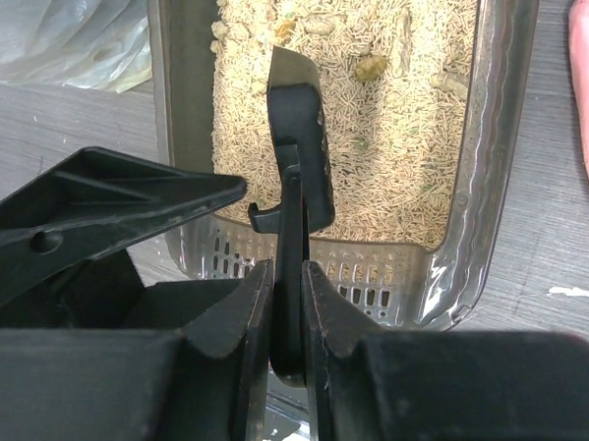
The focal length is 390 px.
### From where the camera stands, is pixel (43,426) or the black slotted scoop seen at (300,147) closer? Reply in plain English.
Pixel (43,426), it seems.

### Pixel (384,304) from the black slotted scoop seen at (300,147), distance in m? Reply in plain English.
Best guess: 0.126 metres.

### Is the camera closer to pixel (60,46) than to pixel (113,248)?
no

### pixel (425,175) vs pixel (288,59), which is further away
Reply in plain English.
Pixel (425,175).

